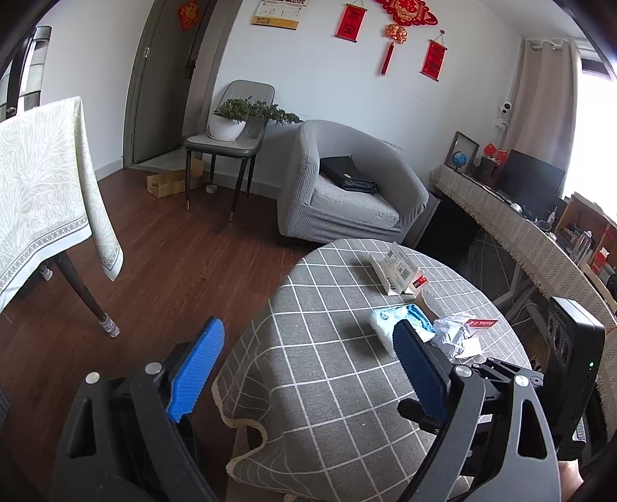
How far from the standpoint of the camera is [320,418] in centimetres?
16.3

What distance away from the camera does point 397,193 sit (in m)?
1.20

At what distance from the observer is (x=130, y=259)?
2.842 ft

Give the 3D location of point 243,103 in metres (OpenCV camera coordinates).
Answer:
(-0.341, -0.818, 1.049)

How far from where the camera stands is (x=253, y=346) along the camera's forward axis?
24.5cm

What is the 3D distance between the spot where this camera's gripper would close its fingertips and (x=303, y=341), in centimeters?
10.8

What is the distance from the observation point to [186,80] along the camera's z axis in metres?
1.80

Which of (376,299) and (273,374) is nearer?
(273,374)

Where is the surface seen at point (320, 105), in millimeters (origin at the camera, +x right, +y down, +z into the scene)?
(92, -996, 1346)

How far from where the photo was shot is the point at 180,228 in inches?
45.43

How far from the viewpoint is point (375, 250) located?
1.380 ft

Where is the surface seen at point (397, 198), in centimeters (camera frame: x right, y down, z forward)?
(49.4, -31.2, 120.1)

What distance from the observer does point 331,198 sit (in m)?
1.06

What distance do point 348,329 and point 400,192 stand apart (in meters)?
1.12

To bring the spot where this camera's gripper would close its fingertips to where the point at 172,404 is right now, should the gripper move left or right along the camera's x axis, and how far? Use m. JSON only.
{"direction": "left", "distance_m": 0.044}

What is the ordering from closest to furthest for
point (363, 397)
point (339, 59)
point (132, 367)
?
1. point (363, 397)
2. point (132, 367)
3. point (339, 59)

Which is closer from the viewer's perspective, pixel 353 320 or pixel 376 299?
pixel 353 320

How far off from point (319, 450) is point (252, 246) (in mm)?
1120

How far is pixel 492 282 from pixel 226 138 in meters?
1.93

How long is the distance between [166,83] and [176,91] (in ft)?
0.72

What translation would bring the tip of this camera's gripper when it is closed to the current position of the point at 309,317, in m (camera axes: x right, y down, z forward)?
(0.003, 0.033, 0.123)

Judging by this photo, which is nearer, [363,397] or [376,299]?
[363,397]

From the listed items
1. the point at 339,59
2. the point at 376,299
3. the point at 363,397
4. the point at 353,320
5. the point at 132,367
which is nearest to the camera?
the point at 363,397

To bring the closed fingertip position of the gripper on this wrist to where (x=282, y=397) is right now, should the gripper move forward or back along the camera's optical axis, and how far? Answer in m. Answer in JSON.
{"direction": "forward", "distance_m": 0.042}

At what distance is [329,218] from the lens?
1109 millimetres

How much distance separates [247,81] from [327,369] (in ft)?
5.58

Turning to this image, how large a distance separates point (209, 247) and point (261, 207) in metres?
0.59
